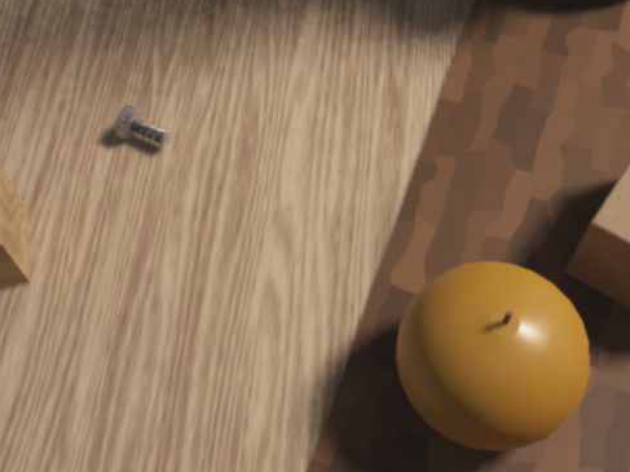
When the bolt seen at <136, 126> and point <578, 338> are compared by distance to the camera, the closer is point <578, 338>.
When point <259, 5> and point <546, 322> are compared by distance to the camera, the closer is point <546, 322>.
When point <155, 26> and point <380, 234> are compared by distance to the camera, the closer is point <380, 234>.
Relative to the camera, point <590, 3> sits at a depth of 52cm.
Going straight from the bolt seen at <136, 126> to point <380, 234> covers 15cm.
Measured from the camera, point <317, 217> is 46cm away.
